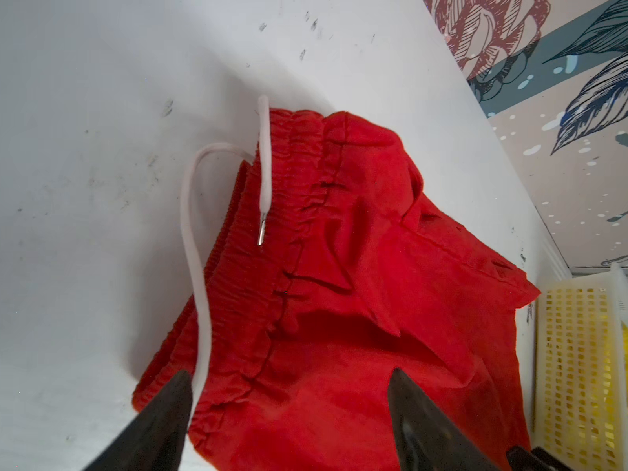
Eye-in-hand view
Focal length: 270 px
Query: the move, not forward, that aims the claw at the white drawstring at pixel (264, 138)? Tell me briefly.
Result: Just 0.4 inches to the left and 2.6 inches up.
Query: How much more must the gripper move forward for its fingers to be level with the red shorts at pixel (369, 288)? Tell me briefly.
Result: Roughly 3.8 inches.
Query: The red shorts at pixel (369, 288): left or right of the hand? Tell me briefly.
Result: Right.
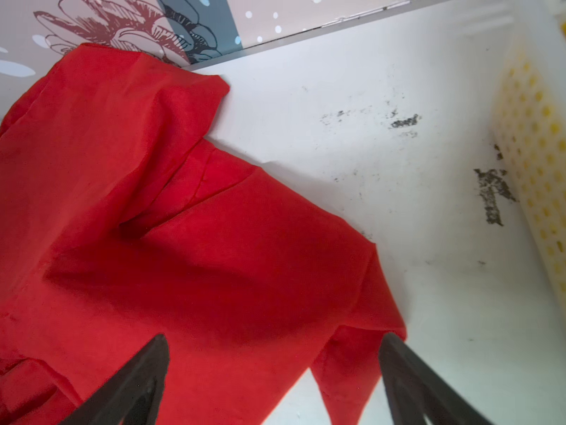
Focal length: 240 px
Query: How much more must the gripper move forward for its fingers to be level with the red cloth at pixel (89, 231)? Tell me briefly.
Result: Roughly 4.3 inches.
Query: The red cloth at pixel (89, 231): left or right of the hand? Tell me briefly.
Result: Left.
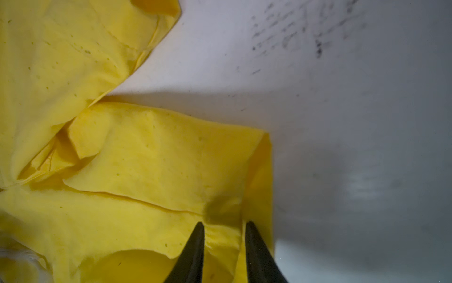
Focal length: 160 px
Query: How much more must the gripper move forward for its fingers to be level with the thin fabric at pixel (115, 174)? Tell me briefly.
Result: Roughly 1.3 inches.
Query: The thin fabric at pixel (115, 174): left or right of the hand? Tell me briefly.
Result: Left.
